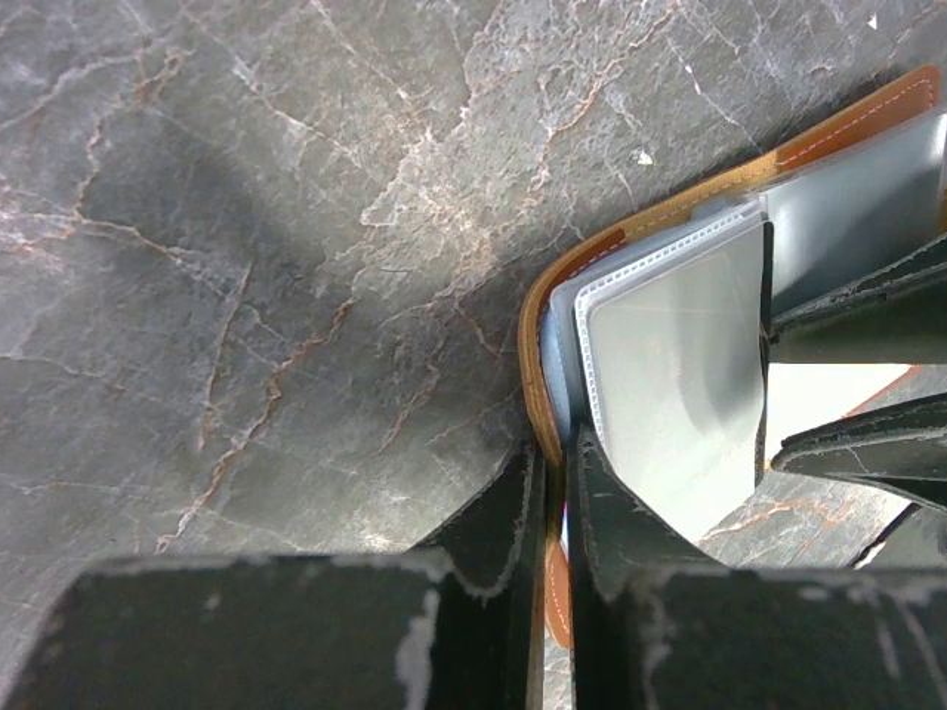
How far apart sideways are the gripper tips and the brown leather seen at (906, 96), and in what direction?
A. 9.3 cm left B. 9.3 cm right
B

Distance from the jaw tips to the brown leather seen at (906, 96) along the approach axis?
A. 16.7 cm B. 7.9 cm C. 3.7 cm
B

